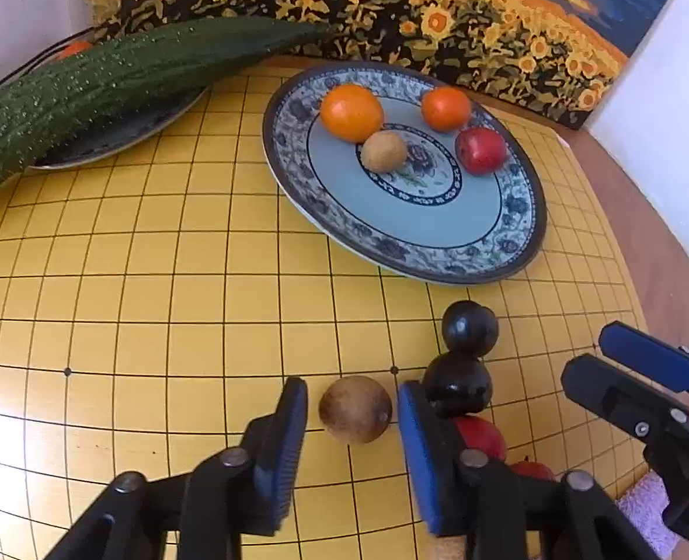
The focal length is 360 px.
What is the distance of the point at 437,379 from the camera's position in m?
0.131

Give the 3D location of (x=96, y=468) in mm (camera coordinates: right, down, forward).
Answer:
(-98, 72, 100)

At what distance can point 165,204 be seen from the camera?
0.158 metres

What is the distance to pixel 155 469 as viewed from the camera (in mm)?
108

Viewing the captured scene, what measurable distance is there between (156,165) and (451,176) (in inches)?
6.74

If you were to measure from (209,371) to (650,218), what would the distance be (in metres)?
0.462

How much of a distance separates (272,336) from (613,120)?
44.7 centimetres

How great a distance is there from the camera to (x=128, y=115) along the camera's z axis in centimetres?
16.3

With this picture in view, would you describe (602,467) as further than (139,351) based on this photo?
Yes

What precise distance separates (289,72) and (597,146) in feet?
1.182

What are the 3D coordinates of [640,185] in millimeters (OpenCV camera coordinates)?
(372, -125, 323)

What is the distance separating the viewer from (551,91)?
11.12 inches

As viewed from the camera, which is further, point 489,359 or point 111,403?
point 489,359

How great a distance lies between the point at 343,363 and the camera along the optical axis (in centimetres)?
14.5

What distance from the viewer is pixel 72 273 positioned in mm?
131

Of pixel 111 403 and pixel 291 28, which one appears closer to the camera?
pixel 111 403

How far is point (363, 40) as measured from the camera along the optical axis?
0.792ft

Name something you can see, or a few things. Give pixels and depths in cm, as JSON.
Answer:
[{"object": "yellow gridded board", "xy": [143, 308], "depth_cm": 13.4}, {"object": "round brown longan-like fruit", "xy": [356, 410], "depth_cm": 11.5}, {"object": "blue-patterned porcelain plate", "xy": [525, 226], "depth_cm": 19.3}]
